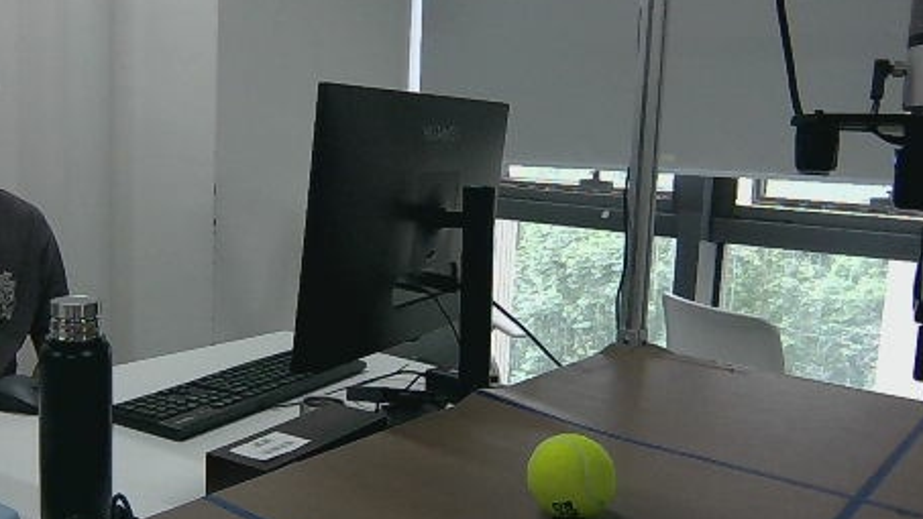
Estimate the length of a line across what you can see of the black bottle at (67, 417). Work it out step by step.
True span ≈ 6.7 cm
Endpoints: (40, 418), (111, 417)
Span in pixels = √((111 - 40)² + (418 - 417)²) = 71 px
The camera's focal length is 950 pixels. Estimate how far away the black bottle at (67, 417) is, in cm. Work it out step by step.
Distance from the camera = focal length · true span / span in pixels = 950 · 6.7 / 71 = 89.6 cm
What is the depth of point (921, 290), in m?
0.575
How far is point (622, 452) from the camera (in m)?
0.908
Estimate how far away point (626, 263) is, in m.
1.362
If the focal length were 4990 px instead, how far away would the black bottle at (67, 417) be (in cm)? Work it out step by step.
Distance from the camera = focal length · true span / span in pixels = 4990 · 6.7 / 71 = 470.9 cm
